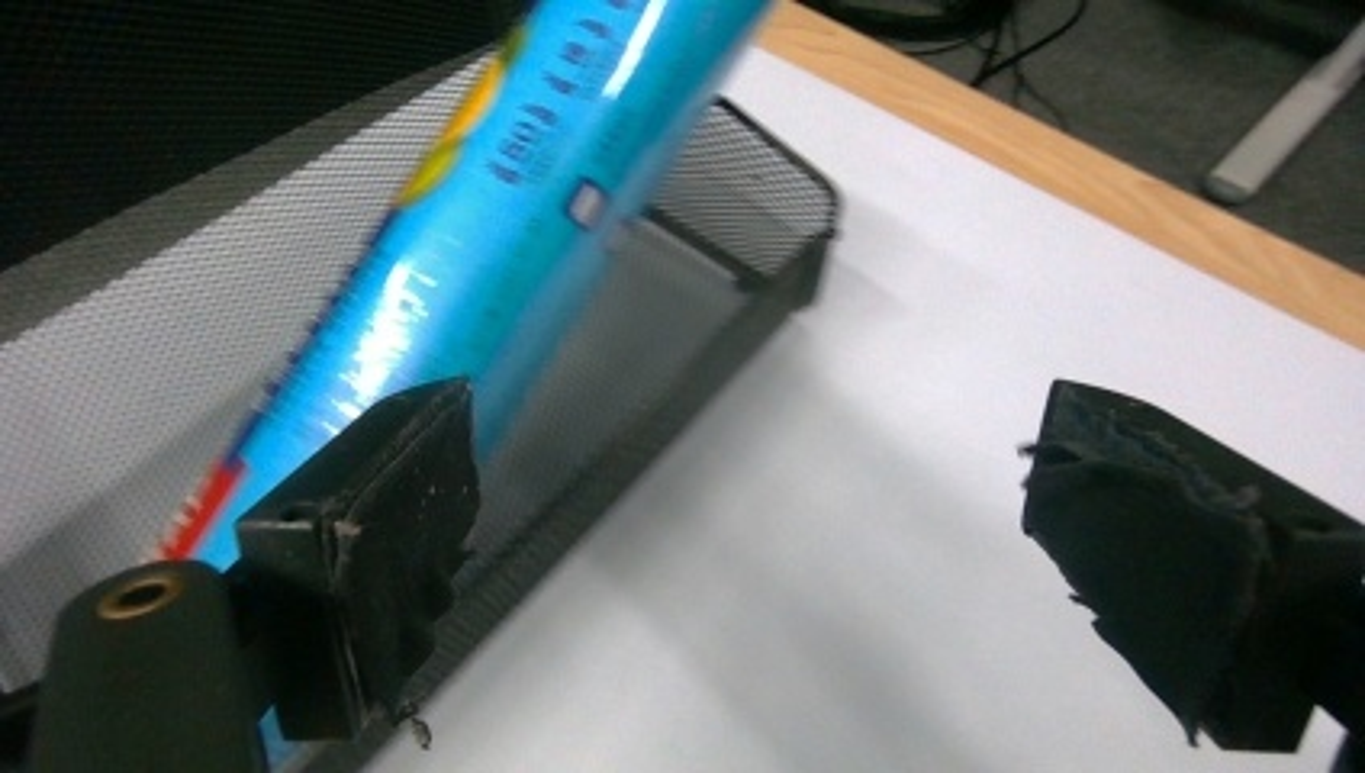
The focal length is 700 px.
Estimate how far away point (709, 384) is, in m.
0.252
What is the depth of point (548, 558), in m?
0.229
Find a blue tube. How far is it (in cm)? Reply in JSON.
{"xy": [468, 291], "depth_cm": 16.9}
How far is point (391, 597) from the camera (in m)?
0.072
